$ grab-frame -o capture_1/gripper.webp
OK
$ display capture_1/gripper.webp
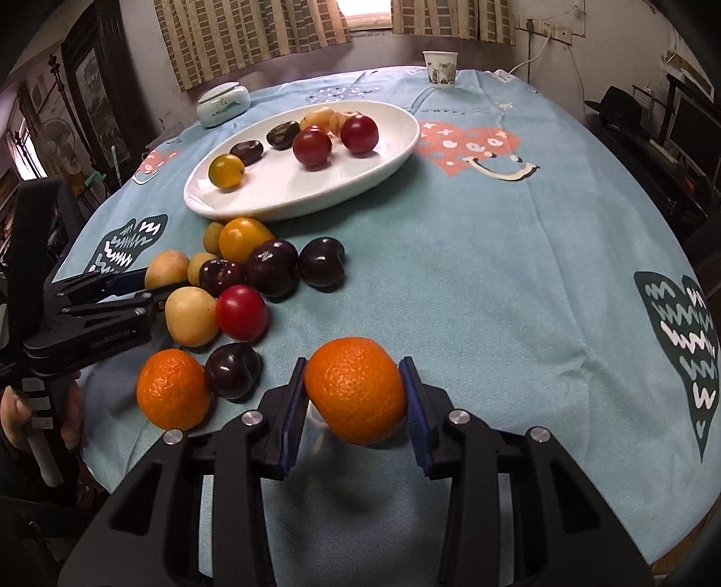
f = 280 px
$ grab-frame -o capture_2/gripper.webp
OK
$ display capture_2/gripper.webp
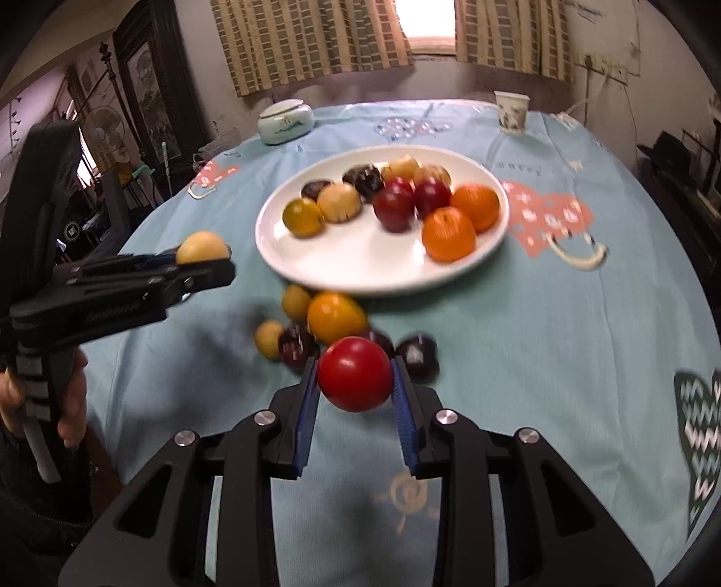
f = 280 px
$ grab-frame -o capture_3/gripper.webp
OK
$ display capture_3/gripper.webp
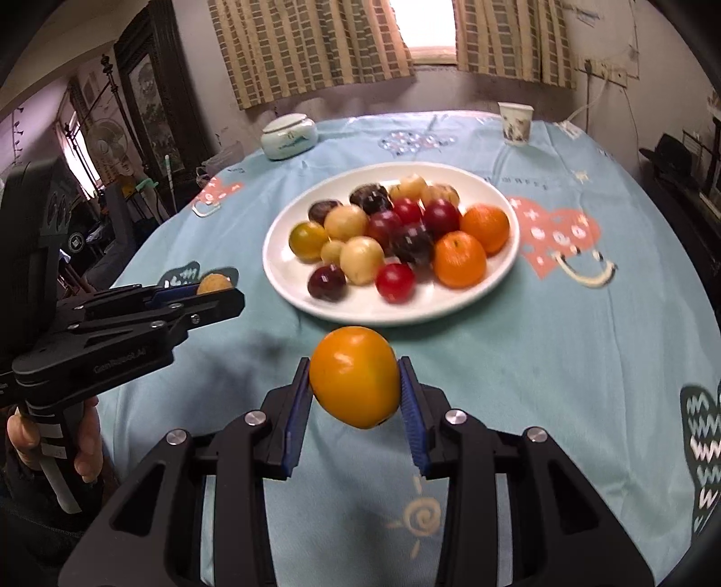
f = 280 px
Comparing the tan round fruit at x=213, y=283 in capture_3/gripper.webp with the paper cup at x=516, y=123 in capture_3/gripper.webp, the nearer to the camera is the tan round fruit.
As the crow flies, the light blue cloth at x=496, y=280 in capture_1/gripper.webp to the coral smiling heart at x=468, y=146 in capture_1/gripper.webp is 18.8cm.
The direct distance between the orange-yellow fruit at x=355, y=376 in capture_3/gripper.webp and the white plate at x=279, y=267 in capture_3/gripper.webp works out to 18.6cm.
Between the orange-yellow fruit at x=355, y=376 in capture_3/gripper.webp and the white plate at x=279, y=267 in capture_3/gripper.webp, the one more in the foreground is the orange-yellow fruit.
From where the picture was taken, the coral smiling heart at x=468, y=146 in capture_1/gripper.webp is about 25.5cm away.
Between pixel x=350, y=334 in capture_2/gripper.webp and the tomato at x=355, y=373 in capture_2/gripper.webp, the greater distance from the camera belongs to pixel x=350, y=334 in capture_2/gripper.webp.
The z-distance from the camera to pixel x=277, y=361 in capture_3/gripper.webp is 21.2cm.
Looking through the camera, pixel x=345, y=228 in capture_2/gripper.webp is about 27.8cm away.
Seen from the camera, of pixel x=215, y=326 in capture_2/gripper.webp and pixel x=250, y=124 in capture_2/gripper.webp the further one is pixel x=250, y=124 in capture_2/gripper.webp.
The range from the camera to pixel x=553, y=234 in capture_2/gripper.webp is 22.8cm.
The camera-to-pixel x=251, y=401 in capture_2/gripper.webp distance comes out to 17.7cm.
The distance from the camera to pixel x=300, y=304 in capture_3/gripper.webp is 20.4cm.
